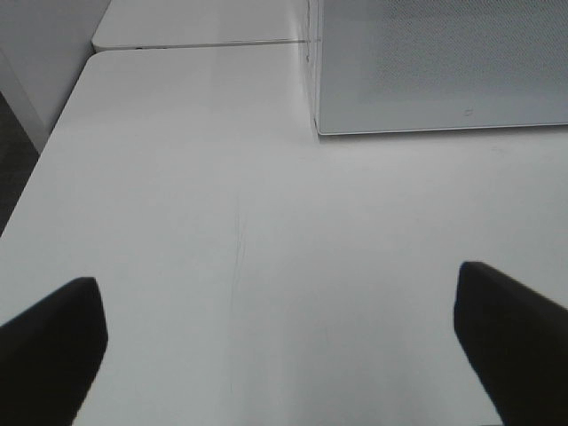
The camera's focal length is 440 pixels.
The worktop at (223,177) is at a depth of 50.7 cm.
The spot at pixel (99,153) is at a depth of 54.6 cm.
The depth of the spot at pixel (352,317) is 38.5 cm.
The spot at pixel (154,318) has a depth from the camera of 39.3 cm.
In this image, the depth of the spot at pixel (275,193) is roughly 48.7 cm.
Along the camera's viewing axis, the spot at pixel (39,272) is 43.2 cm out.
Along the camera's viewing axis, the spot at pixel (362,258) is 42.5 cm out.
